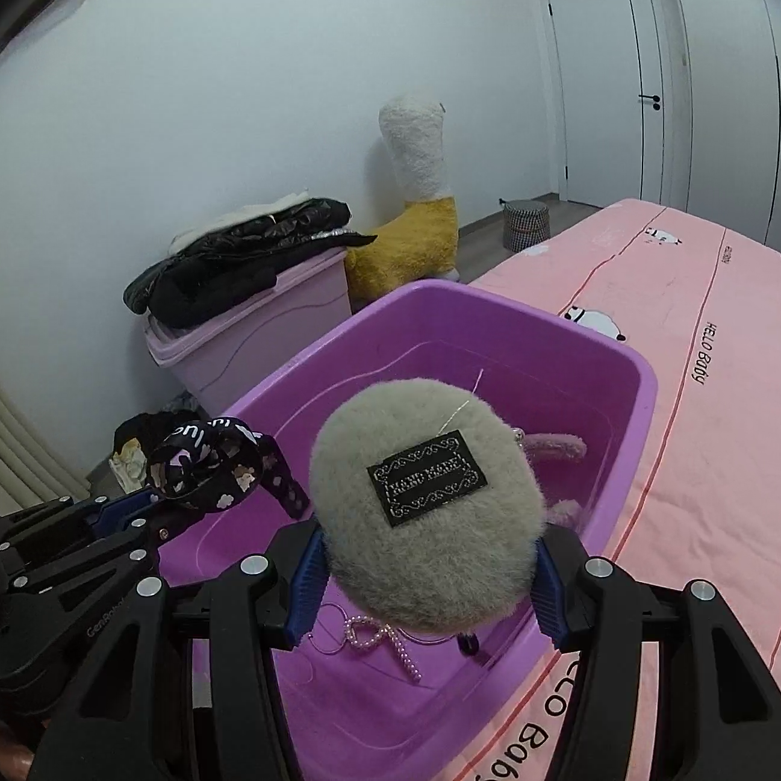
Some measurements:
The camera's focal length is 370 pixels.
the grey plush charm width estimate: 0.058 metres
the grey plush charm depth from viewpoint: 0.089 metres
